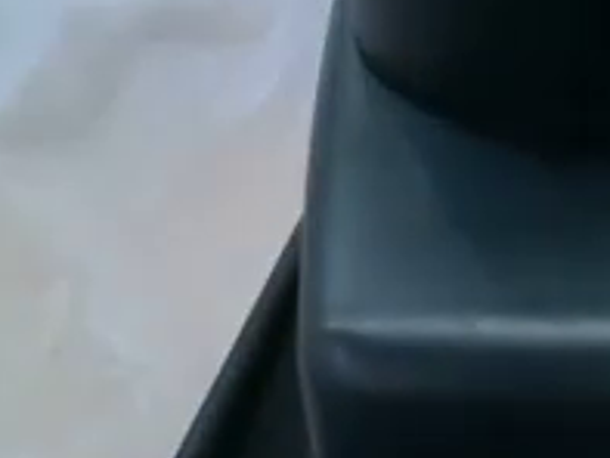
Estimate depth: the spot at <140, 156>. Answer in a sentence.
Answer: The range from the camera to the spot at <140, 156> is 0.163 meters.
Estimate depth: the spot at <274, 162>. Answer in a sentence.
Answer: The range from the camera to the spot at <274, 162> is 0.186 meters.
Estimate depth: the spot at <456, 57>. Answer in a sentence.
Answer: The range from the camera to the spot at <456, 57> is 0.061 meters.
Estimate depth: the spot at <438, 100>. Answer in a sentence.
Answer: The range from the camera to the spot at <438, 100> is 0.063 meters.
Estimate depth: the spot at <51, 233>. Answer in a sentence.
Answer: The range from the camera to the spot at <51, 233> is 0.151 meters.
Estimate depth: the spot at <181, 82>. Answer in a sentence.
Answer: The range from the camera to the spot at <181, 82> is 0.162 meters.
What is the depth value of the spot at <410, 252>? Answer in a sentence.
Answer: The spot at <410, 252> is at a depth of 0.056 meters.
